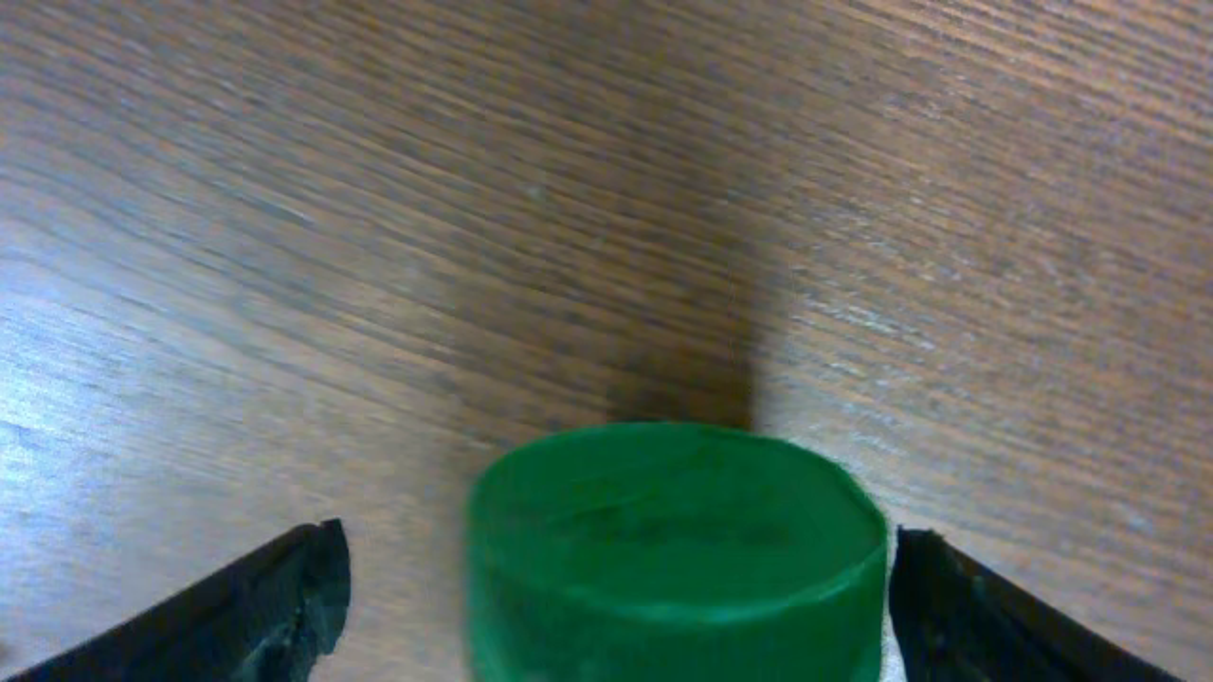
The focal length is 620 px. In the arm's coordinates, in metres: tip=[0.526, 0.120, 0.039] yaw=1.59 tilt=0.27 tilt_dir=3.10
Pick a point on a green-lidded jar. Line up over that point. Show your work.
Green-lidded jar: pixel (679, 542)
Spot straight below the gripper: (599, 564)
Gap right in the picture ≈ 0.012 m
Gap up in the picture ≈ 0.005 m
Picture right, in the arm's axes = (cos(yaw), sin(yaw)) = (cos(1.59), sin(1.59)) = (-0.019, 1.000)
Picture up, in the arm's axes = (-sin(yaw), cos(yaw)) = (-1.000, -0.019)
Move = gap right × picture right + gap up × picture up = 0.012 × (-0.019, 1.000) + 0.005 × (-1.000, -0.019) = (-0.005, 0.012) m
New position = tip + move = (0.526, 0.120) + (-0.005, 0.012) = (0.521, 0.132) m
Length of the move = √((-0.005)² + 0.012²) = 0.013 m
Lined up before the move (within 0.02 m)? 0.013 < 0.02, so yes
